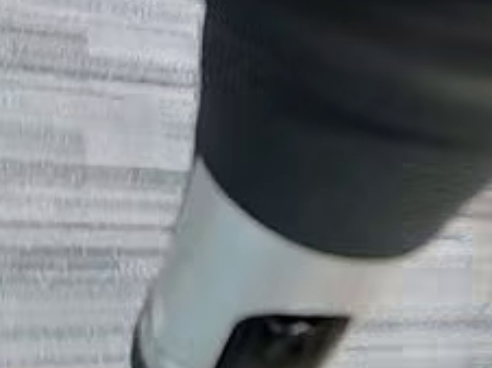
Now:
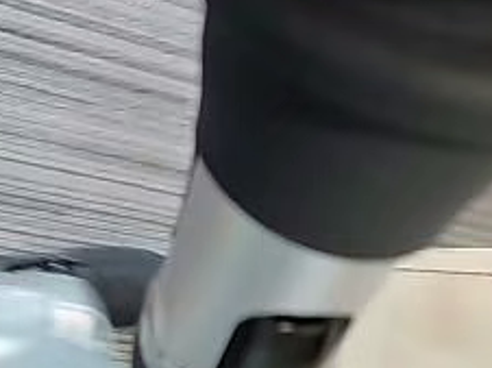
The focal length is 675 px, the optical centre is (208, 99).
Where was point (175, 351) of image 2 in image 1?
on the gripper
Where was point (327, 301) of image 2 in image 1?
on the gripper
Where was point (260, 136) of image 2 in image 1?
on the gripper
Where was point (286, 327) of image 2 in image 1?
on the gripper
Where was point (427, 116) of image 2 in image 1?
on the gripper
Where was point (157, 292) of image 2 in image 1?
on the gripper
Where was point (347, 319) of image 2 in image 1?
on the gripper
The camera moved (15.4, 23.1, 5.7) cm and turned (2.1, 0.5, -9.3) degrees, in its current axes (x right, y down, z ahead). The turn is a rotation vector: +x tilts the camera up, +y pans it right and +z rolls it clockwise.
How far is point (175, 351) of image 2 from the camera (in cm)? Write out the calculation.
In image 1: it moves with the camera, so can't triangulate
Depth ≈ 9.0 cm
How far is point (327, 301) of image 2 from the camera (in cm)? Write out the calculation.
In image 1: it moves with the camera, so can't triangulate
Depth ≈ 7.9 cm
